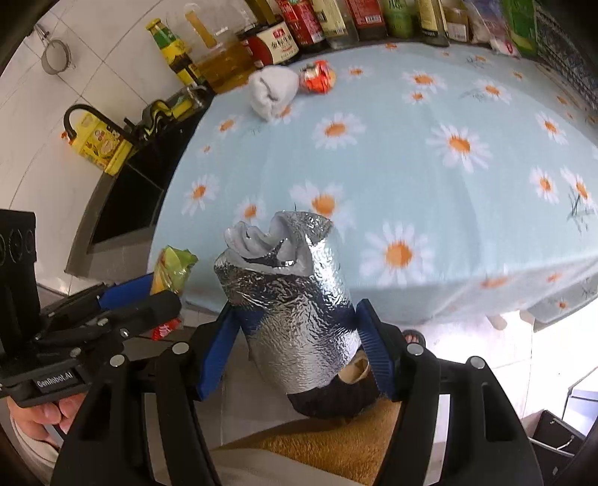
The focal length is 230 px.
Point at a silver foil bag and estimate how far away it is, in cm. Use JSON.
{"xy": [281, 279], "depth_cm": 8.2}
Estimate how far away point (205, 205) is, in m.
0.260
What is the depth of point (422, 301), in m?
0.175
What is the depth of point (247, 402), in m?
0.973
